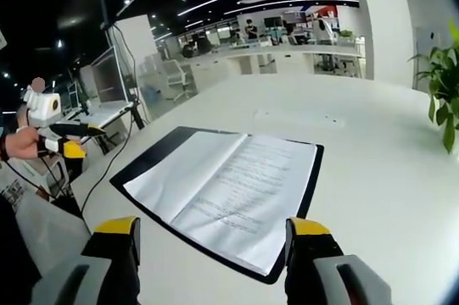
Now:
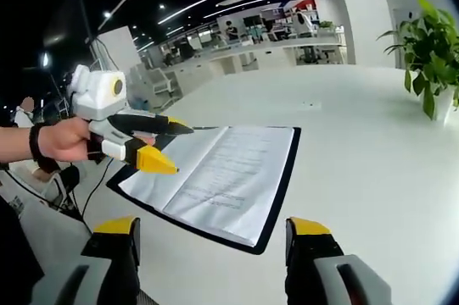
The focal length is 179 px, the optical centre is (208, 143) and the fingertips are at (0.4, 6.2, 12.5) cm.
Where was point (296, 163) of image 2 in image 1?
[317, 186]
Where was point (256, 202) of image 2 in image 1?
[274, 227]
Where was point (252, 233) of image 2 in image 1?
[266, 262]
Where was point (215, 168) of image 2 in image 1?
[230, 181]
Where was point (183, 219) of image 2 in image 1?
[194, 237]
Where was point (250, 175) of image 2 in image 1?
[269, 195]
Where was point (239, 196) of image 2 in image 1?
[256, 218]
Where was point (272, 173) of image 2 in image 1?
[293, 195]
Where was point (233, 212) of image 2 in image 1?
[249, 236]
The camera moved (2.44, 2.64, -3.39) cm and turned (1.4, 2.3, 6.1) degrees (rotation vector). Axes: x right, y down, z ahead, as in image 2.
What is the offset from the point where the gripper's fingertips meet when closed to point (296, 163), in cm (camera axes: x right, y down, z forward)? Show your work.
Match in image 1: (317, 186)
Lens distortion: too large to triangulate
Estimated depth: about 31.1 cm
Right of the camera: about 16.7 cm
Down from the camera: about 3.9 cm
Offset = (right, down, depth) - fingertips = (16.7, 3.9, 31.1) - (0.4, 6.2, 12.5) = (16.3, -2.3, 18.6) cm
Between the fingers? no
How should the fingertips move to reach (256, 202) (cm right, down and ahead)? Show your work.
Match in image 1: (274, 227)
Lens distortion: too large to triangulate
Estimated depth: about 26.1 cm
Right of the camera: about 7.4 cm
Down from the camera: about 9.1 cm
Offset = (right, down, depth) - fingertips = (7.4, 9.1, 26.1) - (0.4, 6.2, 12.5) = (7.0, 2.9, 13.6) cm
Between the fingers? no
